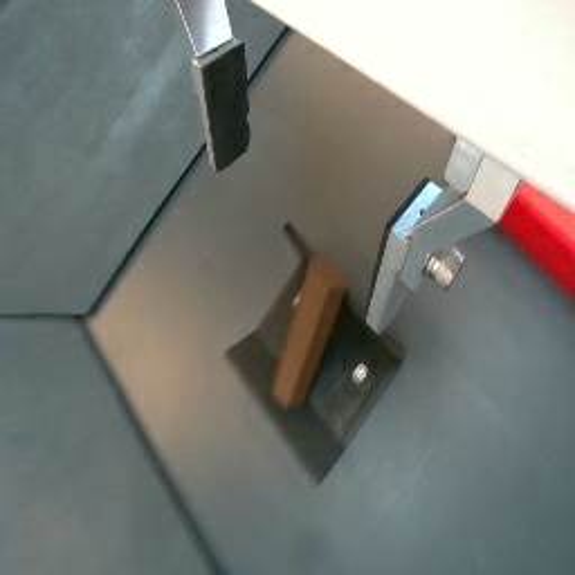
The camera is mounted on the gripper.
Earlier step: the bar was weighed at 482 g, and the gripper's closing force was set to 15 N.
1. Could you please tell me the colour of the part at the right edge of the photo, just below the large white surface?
That part is bright red.
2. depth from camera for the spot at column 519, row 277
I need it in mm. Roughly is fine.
298
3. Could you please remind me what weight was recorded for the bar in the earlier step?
It was 482 g.
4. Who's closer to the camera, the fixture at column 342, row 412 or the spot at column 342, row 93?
fixture at column 342, row 412
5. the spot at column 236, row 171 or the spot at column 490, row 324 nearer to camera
spot at column 490, row 324
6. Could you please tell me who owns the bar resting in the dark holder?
I'm sorry, but I can't tell who owns the bar from a photo.
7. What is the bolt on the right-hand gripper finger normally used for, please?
A bolt like that is normally used to fasten parts together.
